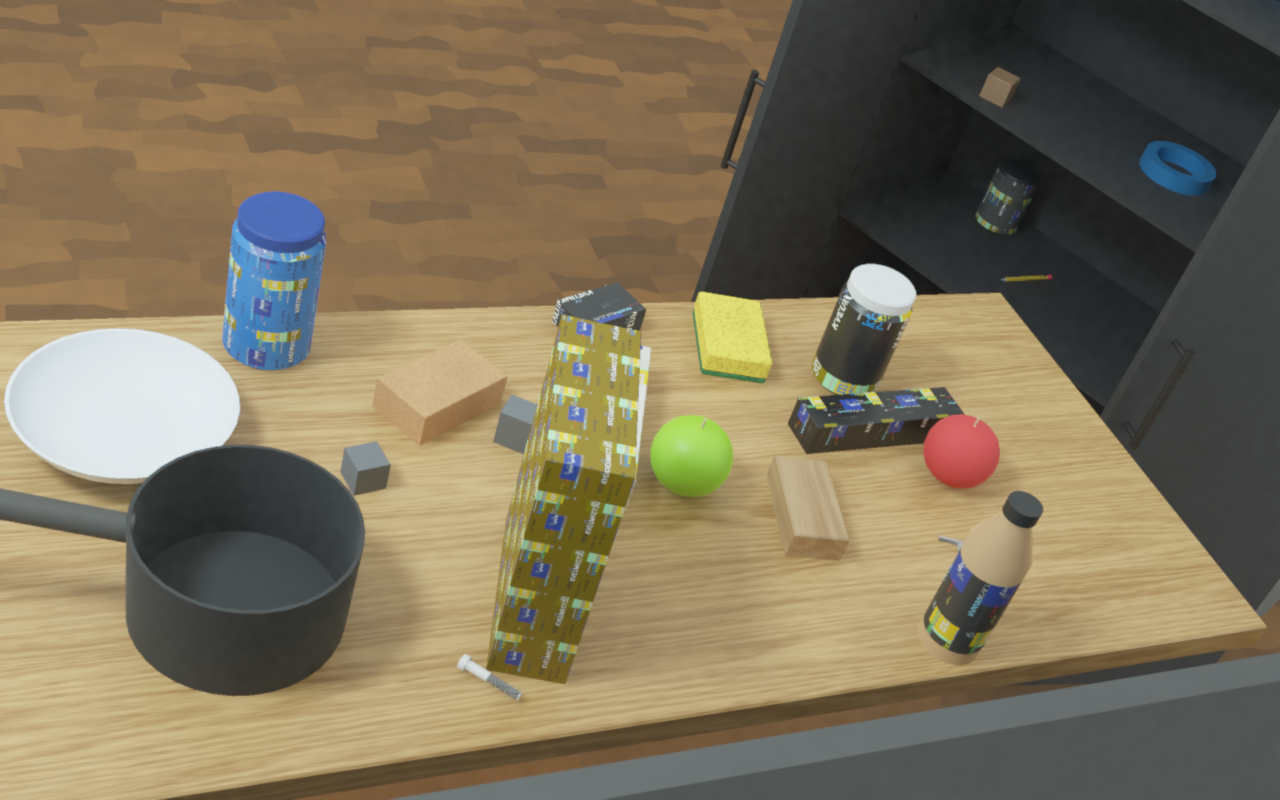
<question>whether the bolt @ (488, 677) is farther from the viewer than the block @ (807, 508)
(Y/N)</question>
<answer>N</answer>
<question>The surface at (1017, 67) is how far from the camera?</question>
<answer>2.4 m</answer>
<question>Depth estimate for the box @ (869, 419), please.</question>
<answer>1.5 m</answer>
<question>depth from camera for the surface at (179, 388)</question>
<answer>1.3 m</answer>
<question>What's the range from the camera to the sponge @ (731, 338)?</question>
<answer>1.6 m</answer>
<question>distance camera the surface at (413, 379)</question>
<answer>1.4 m</answer>
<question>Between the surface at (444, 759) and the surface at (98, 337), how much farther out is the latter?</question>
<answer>0.2 m</answer>
